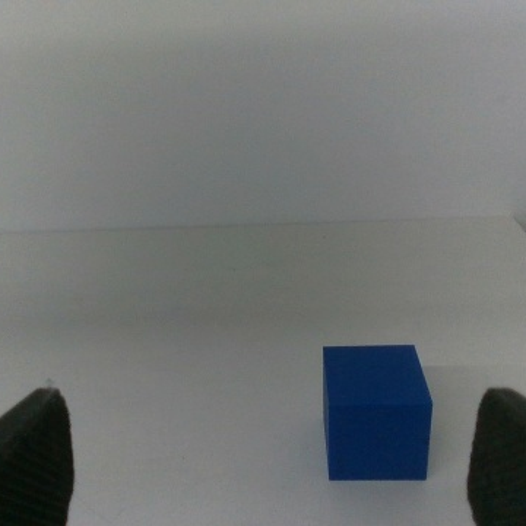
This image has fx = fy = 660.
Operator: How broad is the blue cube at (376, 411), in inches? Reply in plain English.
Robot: The width across the blue cube at (376, 411) works out to 2.0 inches.
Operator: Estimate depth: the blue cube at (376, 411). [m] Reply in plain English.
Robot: The distance between the lens and the blue cube at (376, 411) is 0.319 metres.
